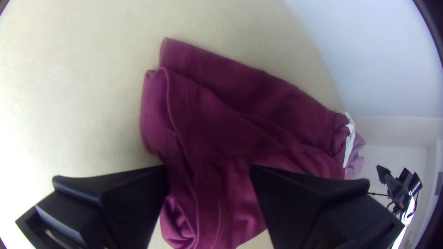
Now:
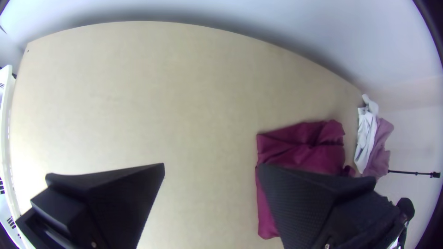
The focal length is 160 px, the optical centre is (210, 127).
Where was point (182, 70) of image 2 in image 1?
[292, 13]
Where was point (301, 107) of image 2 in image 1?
[332, 89]
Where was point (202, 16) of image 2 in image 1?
out of view
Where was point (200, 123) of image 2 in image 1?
[302, 56]
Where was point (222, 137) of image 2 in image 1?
[310, 77]
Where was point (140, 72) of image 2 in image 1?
out of view
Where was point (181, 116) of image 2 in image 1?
[294, 41]
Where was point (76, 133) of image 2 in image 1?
out of view
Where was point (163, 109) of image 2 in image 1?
[284, 26]
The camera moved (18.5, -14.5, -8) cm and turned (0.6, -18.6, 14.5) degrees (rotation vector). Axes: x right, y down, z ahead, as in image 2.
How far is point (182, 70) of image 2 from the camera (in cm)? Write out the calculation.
Match in image 1: (292, 13)
Lens distortion: too large to triangulate
Depth: about 23.0 cm
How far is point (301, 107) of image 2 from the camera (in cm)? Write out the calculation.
Match in image 1: (332, 89)
Lens distortion: too large to triangulate
Depth: about 28.8 cm
